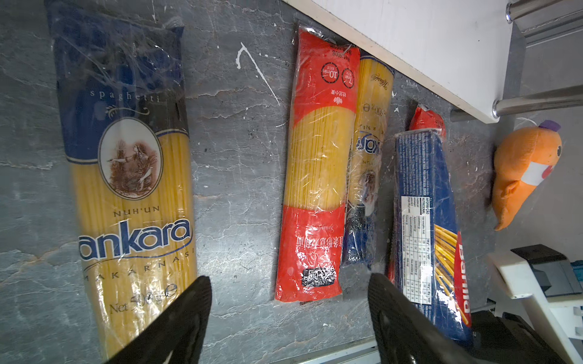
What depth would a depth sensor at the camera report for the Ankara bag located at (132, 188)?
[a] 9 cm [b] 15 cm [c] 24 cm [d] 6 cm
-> b
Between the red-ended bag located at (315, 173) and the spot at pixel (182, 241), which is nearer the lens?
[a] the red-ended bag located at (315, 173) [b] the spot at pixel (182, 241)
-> b
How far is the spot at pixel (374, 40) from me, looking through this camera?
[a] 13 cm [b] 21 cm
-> b
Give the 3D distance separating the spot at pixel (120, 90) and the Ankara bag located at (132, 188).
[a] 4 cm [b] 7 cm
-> b
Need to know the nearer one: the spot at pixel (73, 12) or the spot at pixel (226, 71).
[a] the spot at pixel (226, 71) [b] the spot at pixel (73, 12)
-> b
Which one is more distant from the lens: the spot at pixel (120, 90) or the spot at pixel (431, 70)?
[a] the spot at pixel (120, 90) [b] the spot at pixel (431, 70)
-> b
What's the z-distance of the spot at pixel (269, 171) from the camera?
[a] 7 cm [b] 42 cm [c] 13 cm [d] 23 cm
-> d
